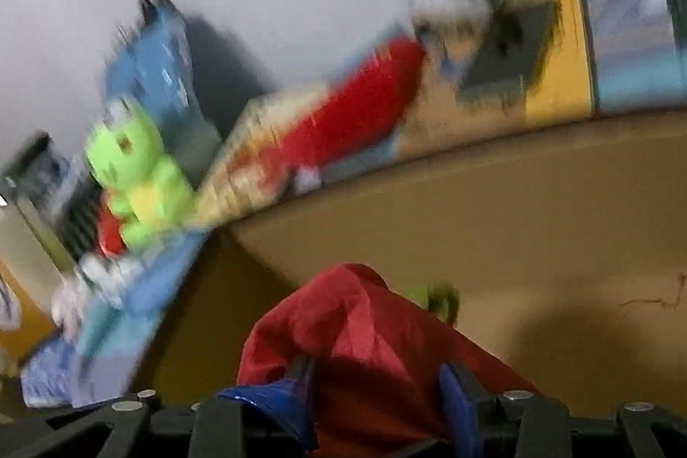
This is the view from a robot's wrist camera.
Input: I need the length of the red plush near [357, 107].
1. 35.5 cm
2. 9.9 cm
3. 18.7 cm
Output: 3
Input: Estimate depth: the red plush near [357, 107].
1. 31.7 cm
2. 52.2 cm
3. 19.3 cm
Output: 2
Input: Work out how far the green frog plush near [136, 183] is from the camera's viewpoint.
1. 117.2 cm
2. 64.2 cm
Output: 2
